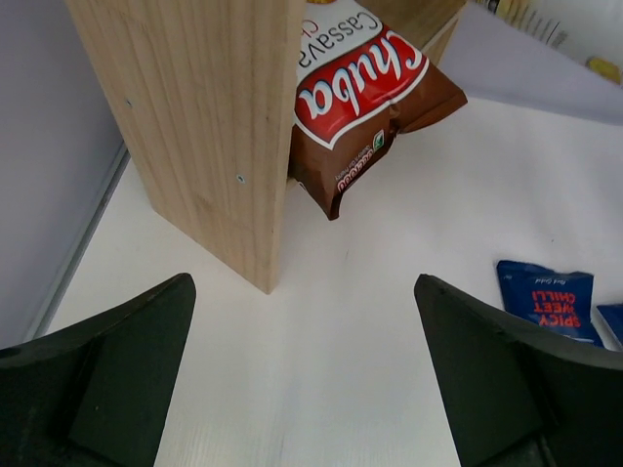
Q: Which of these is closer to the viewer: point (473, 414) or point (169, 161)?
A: point (473, 414)
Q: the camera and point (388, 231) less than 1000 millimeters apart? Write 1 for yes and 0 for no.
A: 1
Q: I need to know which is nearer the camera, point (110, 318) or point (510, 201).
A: point (110, 318)
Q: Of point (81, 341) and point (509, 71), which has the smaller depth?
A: point (81, 341)
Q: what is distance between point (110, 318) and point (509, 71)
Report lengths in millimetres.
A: 788 millimeters
